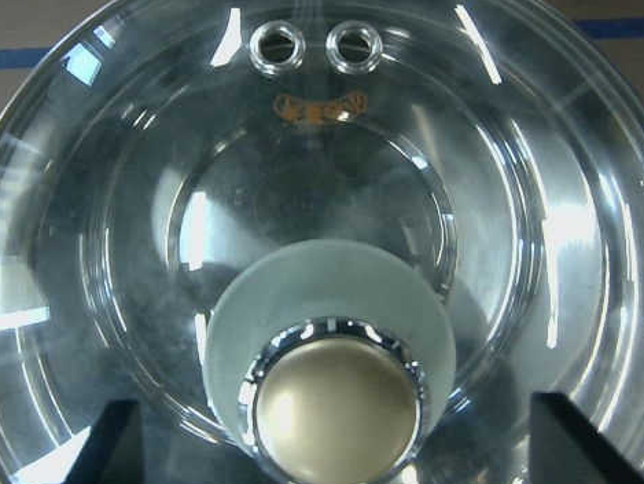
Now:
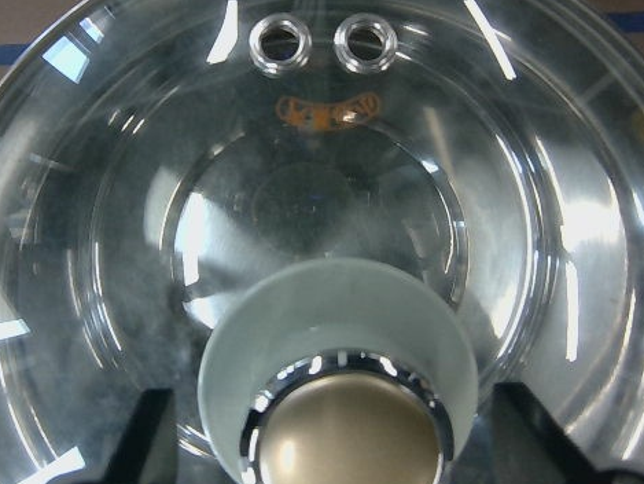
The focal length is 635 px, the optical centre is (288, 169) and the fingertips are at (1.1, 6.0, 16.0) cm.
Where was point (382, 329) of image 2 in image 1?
[368, 301]
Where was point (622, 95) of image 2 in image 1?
[597, 102]
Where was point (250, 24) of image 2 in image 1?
[251, 30]
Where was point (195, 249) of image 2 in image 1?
[199, 240]
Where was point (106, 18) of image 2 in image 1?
[118, 26]
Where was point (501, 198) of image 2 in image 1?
[486, 193]
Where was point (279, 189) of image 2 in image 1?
[278, 184]
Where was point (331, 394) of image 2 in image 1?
[321, 357]
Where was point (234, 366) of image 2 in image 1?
[234, 337]
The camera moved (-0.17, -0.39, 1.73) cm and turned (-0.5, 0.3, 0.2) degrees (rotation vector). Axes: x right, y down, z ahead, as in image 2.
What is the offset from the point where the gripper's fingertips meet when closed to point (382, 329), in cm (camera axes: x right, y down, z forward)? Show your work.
In image 1: (368, 301)
Lens distortion: small
Corrected for the turn = (368, 301) rotated by (0.5, -0.3, -0.2) degrees = (365, 295)
Disparity in y = 295 − 329 = -34 px
Pixels from centre = 295 − 169 = 126 px
Depth = (focal length × move down − pixels from centre × move ahead) ÷ disparity = (635 × (-0.39) − 126 × 1.73) ÷ (-34) = (-247.65 − 217.98) ÷ (-34) = -465.63 ÷ (-34) = 13.7 cm
Right of the camera = (x − centre x) × depth ÷ focal length = (382 − 288) × 13.7 ÷ 635 = 2.0 cm
Down from the camera = (y − centre y) × depth ÷ focal length = (329 − 169) × 13.7 ÷ 635 = 3.5 cm
From the fingertips = (right, down, depth) − fingertips = (2.0, 3.5, 13.7) − (1.1, 6.0, 16.0) = (0.9, -2.5, -2.3) cm
Between the fingers? no
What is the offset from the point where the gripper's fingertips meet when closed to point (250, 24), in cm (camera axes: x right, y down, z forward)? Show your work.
In image 1: (251, 30)
Lens distortion: small
Corrected for the turn = (251, 30) rotated by (0.5, -0.3, -0.2) degrees = (247, 24)
Disparity in x = 247 − 250 = -3 px, too small to triangulate
Estimated depth ≈ 19.7 cm
Right of the camera = (x − centre x) × depth ÷ focal length = (250 − 288) × 19.7 ÷ 635 = -1.2 cm
Down from the camera = (y − centre y) × depth ÷ focal length = (24 − 169) × 19.7 ÷ 635 = -4.5 cm
From the fingertips = (right, down, depth) − fingertips = (-1.2, -4.5, 19.7) − (1.1, 6.0, 16.0) = (-2.3, -10.5, 3.7) cm
Between the fingers? no
